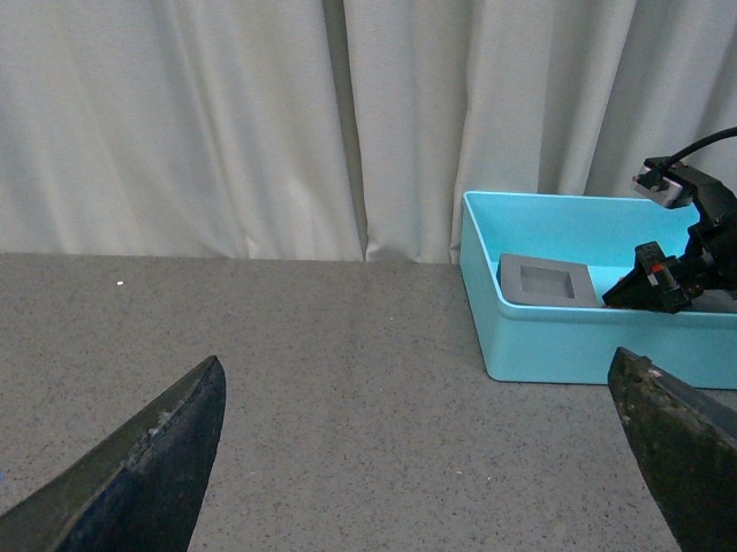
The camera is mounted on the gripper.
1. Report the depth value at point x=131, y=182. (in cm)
~57.4 cm.
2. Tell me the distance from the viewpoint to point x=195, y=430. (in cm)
~8.3 cm.
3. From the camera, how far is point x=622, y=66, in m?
~0.524 m.
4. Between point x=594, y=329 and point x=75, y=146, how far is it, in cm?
~61.3 cm.
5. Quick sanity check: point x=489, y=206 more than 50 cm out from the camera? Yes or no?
Yes.
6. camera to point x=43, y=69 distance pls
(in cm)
~50.5 cm.
